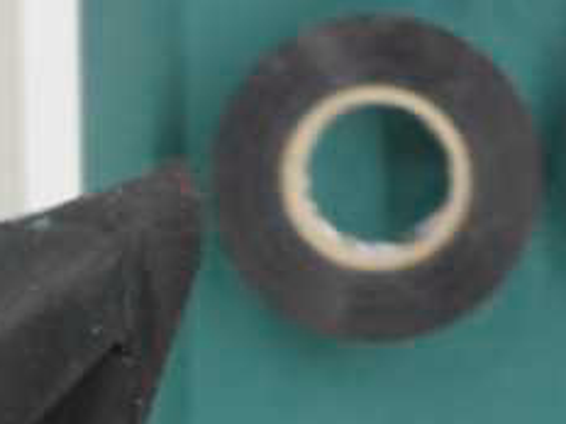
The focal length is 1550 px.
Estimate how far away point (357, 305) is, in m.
0.314
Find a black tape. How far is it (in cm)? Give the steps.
Location: (342, 300)
Edge pixels: (215, 179), (540, 179)
Span in pixels = 540 - 215 = 325 px
True span ≈ 6.6 cm
Distance = focal length · true span / span in pixels = 1550 · 6.6 / 325 = 31.5 cm
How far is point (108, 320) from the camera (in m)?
0.138
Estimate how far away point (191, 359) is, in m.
0.332
